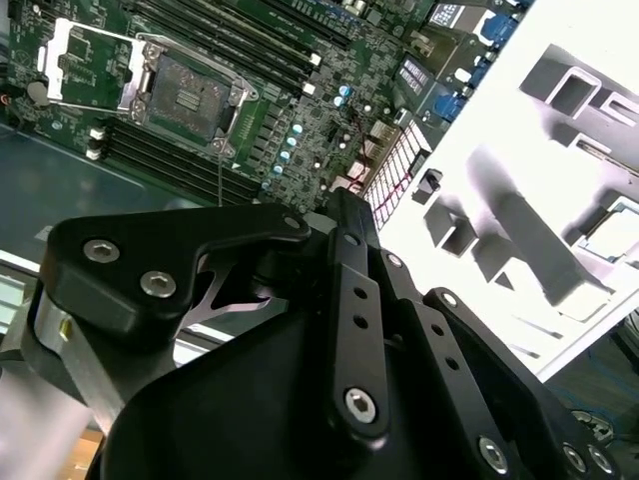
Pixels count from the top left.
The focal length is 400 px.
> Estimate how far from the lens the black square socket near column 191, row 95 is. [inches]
Approx. 13 in
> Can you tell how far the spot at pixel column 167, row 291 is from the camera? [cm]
Approx. 7 cm
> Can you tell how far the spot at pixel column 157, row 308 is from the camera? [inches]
Approx. 3 in
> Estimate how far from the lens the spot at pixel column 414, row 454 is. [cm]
Approx. 7 cm
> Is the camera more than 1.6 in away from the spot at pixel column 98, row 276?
Yes
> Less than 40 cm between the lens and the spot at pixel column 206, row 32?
Yes
